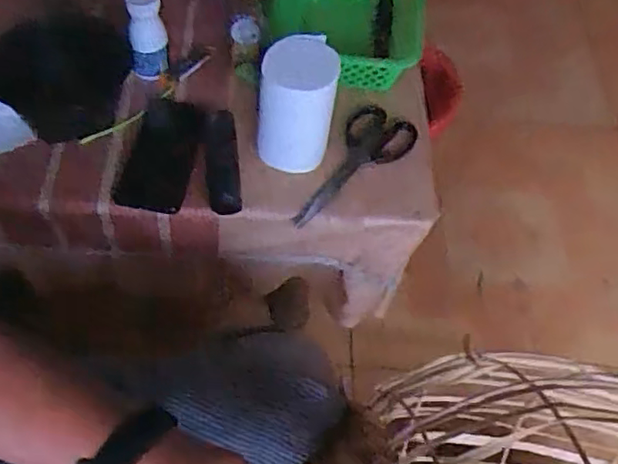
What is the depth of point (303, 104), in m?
0.635
